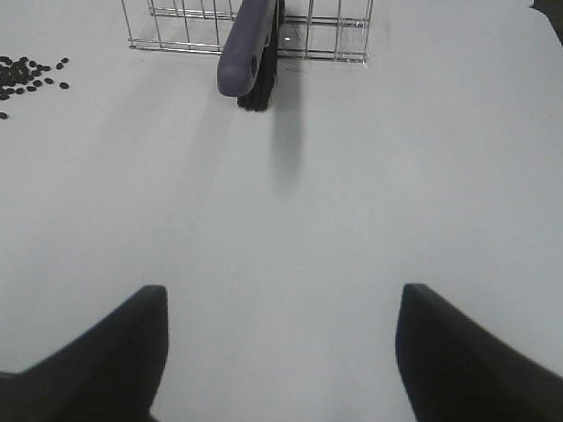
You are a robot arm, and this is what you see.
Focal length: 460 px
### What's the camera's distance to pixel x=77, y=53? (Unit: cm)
about 56.1 centimetres

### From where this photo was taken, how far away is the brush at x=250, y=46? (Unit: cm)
about 34.3 centimetres

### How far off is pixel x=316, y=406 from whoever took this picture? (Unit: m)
about 0.323 metres

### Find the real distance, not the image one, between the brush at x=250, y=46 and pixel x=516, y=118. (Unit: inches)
about 12.8 inches

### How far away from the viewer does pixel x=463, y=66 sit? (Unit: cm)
about 55.9 centimetres

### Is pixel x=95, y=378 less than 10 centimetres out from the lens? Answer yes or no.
yes

